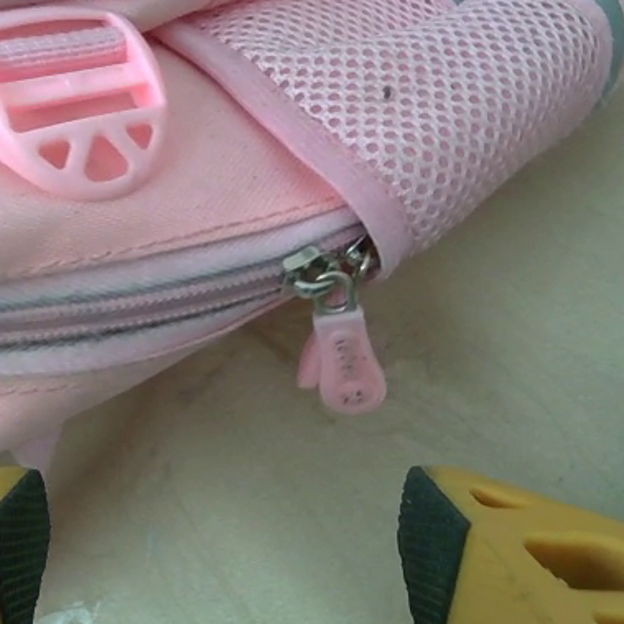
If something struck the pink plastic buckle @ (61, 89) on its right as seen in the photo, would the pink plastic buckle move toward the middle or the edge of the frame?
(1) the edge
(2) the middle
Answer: 1
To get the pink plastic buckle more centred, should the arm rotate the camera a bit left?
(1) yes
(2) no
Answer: 1
